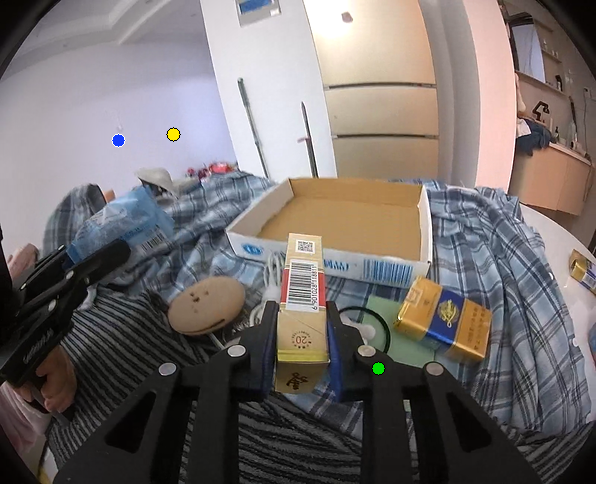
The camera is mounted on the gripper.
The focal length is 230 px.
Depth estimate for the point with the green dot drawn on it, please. ~6.8 cm
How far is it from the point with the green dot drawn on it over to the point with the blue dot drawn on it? ~287.8 cm
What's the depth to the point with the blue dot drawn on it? ~173.4 cm
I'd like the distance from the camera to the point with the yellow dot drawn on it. ~242.3 cm
